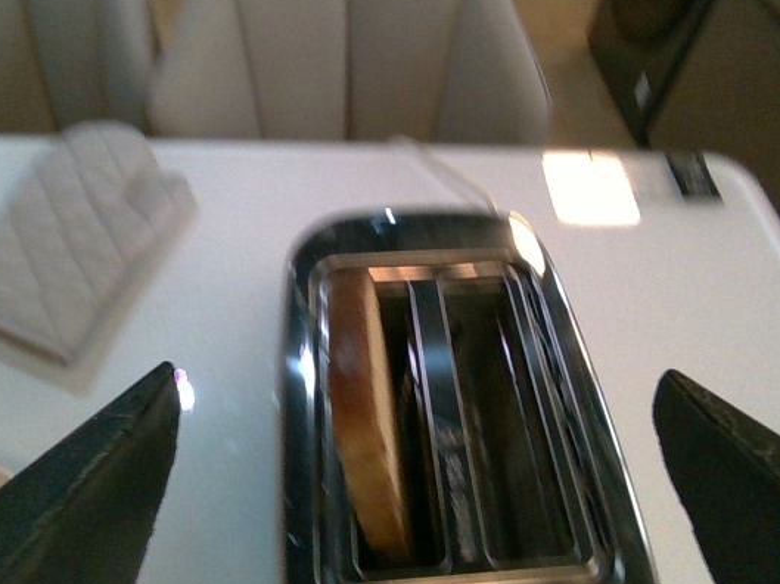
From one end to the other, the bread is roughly 5.5 inches.
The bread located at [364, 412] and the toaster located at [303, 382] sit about 2.3 inches from each other.
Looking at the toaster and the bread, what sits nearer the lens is the bread.
